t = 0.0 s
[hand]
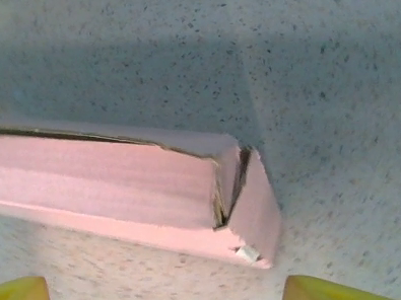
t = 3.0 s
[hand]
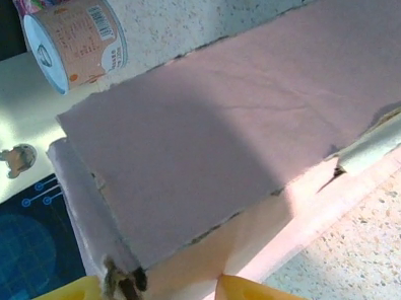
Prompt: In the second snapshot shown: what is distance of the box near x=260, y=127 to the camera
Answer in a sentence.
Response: The range from the camera to the box near x=260, y=127 is 2.7 inches.

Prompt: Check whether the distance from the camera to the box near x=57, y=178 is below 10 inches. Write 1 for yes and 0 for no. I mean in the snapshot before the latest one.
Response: 1

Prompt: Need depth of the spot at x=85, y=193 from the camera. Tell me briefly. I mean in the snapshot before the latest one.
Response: The scene depth at the spot at x=85, y=193 is 5.6 inches.

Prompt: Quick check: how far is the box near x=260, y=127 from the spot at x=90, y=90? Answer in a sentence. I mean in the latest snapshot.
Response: The box near x=260, y=127 and the spot at x=90, y=90 sit about 16.4 inches from each other.

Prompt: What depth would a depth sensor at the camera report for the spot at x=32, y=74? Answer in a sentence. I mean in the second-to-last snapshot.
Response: Measured from the camera, the spot at x=32, y=74 is 13.4 inches away.

